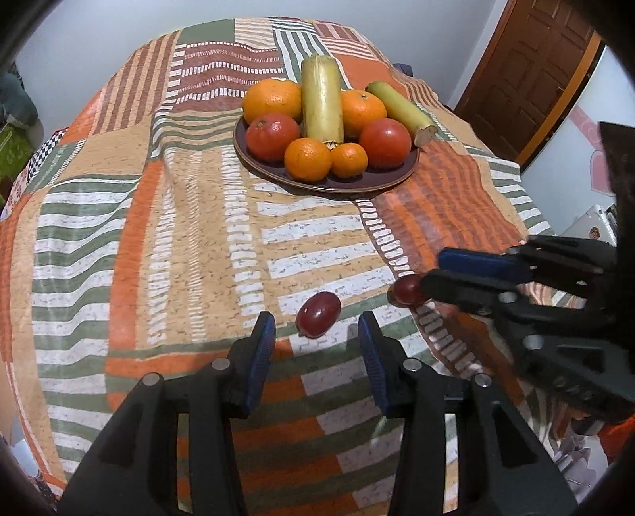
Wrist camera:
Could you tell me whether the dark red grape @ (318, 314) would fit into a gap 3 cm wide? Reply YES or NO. YES
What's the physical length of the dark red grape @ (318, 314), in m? 0.03 m
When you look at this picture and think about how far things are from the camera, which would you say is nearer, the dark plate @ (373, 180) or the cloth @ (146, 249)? the cloth
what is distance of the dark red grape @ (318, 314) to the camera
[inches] 5 in
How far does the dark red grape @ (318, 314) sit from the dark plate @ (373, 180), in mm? 135 mm
